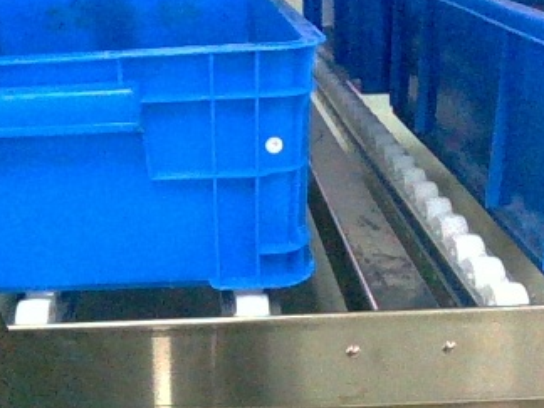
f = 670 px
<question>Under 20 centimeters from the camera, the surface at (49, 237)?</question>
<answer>No.</answer>
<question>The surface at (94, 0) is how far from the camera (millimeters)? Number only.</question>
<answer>781</answer>
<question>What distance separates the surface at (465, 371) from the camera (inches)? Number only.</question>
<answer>17.1</answer>
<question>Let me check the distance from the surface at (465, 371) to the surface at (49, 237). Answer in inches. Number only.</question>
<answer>10.9</answer>
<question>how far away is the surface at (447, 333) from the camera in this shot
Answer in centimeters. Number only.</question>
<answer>42.0</answer>
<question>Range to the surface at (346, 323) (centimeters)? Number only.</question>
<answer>41.7</answer>
